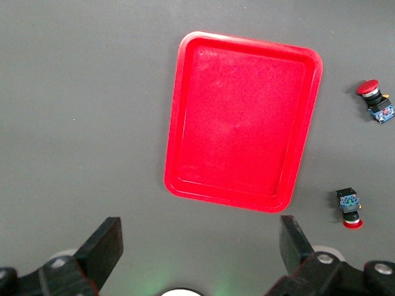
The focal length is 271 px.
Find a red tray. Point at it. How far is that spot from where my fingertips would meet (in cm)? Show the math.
Where the fingertips would meet: pixel (202, 233), depth ≈ 16.4 cm
Red tray: pixel (241, 121), depth ≈ 54.8 cm
Ahead = object depth − fingertip depth = 54.8 − 16.4 = 38.4 cm
Right of the fingertips ≈ 5.6 cm
Down from the fingertips ≈ -8.3 cm
Straight-line distance = √(ahead² + right² + down²) = √(38.4² + 5.6² + (-8.3)²) = 39.7 cm
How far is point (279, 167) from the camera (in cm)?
56.5
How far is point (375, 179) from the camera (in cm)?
55.9
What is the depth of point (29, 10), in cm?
52.6
